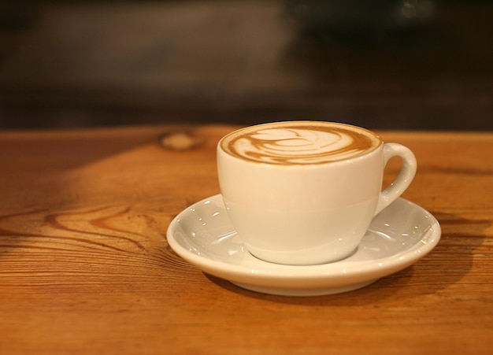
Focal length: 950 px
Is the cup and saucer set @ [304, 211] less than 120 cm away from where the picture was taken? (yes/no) Yes.
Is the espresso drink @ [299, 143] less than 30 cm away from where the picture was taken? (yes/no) No.
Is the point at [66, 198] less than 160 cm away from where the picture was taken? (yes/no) Yes.
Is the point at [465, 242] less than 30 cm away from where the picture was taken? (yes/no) No.
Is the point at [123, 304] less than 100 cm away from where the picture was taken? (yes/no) Yes.
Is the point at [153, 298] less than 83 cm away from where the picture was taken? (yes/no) Yes.
